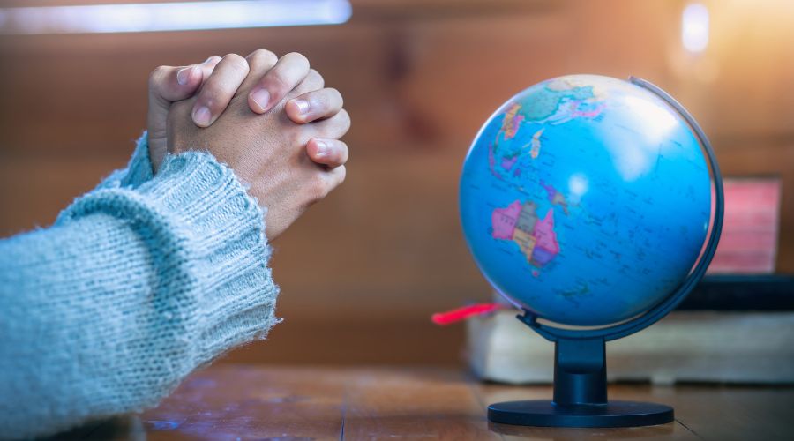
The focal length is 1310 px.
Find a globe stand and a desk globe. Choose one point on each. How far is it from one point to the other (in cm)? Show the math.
Globe stand: pixel (591, 341), depth ≈ 74.6 cm
Desk globe: pixel (589, 228), depth ≈ 70.1 cm
Gap across the image ≈ 6.5 cm
Depth gap = 74.6 - 70.1 = 4.5 cm
Straight-line distance = sqrt(gap across the image^2 + depth gap^2) = sqrt(6.5^2 + 4.5^2) = 7.9 cm
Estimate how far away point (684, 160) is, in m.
0.715
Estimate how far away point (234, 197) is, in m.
0.700
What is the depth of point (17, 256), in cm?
62.6
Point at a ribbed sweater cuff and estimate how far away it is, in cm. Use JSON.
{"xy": [201, 250], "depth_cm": 65.7}
